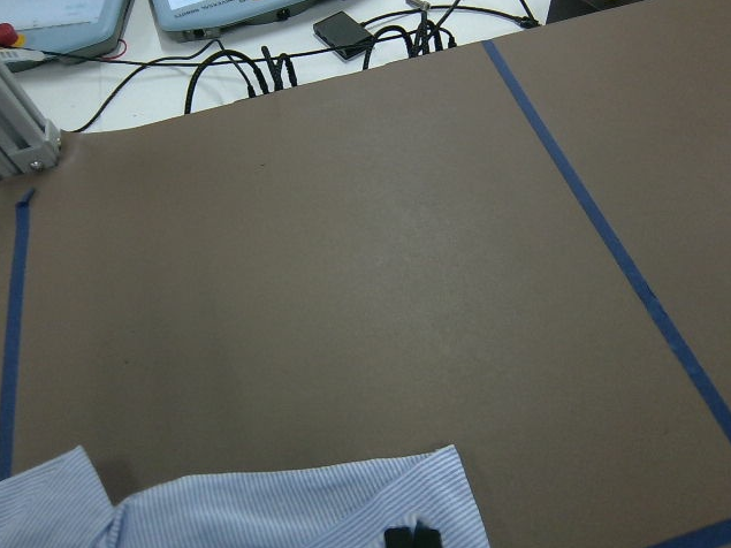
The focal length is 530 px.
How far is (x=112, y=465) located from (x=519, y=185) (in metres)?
0.320

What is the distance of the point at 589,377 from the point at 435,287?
0.106m

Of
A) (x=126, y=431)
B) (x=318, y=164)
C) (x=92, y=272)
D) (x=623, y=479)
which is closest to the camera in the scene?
(x=623, y=479)

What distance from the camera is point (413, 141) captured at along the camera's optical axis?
41.7cm

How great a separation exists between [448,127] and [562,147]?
0.288ft

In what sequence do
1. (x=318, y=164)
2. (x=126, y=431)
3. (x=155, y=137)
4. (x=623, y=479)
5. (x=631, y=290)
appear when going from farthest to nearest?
(x=155, y=137) → (x=318, y=164) → (x=631, y=290) → (x=126, y=431) → (x=623, y=479)

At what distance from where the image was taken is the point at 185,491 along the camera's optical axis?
291mm

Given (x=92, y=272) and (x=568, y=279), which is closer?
(x=568, y=279)

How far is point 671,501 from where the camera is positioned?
27.1 cm

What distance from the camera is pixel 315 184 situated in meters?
0.401

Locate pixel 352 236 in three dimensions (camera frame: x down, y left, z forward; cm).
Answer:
(-2.6, 0.9, 37.3)

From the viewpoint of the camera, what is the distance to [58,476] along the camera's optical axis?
0.297m

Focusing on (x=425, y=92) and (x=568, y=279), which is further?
(x=425, y=92)

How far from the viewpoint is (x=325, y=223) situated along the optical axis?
0.381 meters

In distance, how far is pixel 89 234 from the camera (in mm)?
391

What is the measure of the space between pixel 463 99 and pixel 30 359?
1.207ft

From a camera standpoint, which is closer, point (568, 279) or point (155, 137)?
point (568, 279)

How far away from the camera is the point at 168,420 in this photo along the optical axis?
313 mm

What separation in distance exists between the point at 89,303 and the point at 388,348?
0.205 metres

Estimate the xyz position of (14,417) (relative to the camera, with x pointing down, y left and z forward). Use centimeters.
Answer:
(8.7, 21.3, 32.2)

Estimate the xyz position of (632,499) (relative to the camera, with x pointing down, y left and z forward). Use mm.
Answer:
(116, -137, 273)

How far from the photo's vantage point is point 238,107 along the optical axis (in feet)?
1.480

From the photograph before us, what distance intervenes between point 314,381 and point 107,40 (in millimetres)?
564
